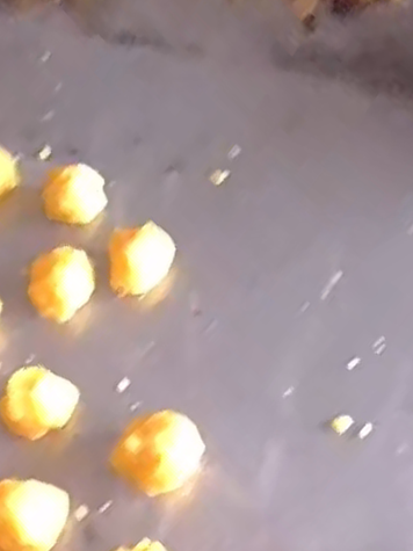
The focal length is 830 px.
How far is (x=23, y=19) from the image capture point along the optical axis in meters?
0.585

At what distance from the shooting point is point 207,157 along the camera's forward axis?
49.9 centimetres

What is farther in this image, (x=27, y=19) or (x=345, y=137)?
(x=27, y=19)

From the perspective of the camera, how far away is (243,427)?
398mm

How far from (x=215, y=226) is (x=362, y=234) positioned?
8.1 centimetres

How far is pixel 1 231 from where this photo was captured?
0.470 m

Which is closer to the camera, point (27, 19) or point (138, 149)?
point (138, 149)

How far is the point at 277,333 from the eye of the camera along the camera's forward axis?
427 millimetres

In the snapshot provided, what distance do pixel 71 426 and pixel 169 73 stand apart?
262 mm

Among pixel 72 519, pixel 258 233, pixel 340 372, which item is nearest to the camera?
pixel 72 519

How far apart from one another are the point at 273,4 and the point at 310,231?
20.3 cm

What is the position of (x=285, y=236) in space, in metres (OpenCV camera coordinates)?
(0.044, -0.022, 0.464)

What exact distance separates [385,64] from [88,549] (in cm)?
36.2

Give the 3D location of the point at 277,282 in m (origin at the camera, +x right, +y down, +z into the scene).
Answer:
(0.038, 0.004, 0.444)

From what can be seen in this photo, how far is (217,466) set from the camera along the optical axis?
0.385 meters

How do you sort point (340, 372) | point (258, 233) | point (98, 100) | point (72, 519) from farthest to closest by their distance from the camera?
point (98, 100) > point (258, 233) > point (340, 372) > point (72, 519)

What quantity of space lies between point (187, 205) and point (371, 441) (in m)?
0.170

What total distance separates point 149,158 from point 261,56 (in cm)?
12.0

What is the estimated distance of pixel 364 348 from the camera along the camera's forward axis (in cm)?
42.2

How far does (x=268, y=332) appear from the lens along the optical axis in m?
0.427

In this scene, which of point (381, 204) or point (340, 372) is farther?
point (381, 204)

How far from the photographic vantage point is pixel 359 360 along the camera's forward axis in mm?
419

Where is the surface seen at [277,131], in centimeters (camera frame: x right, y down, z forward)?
(4.3, -8.8, 51.3)
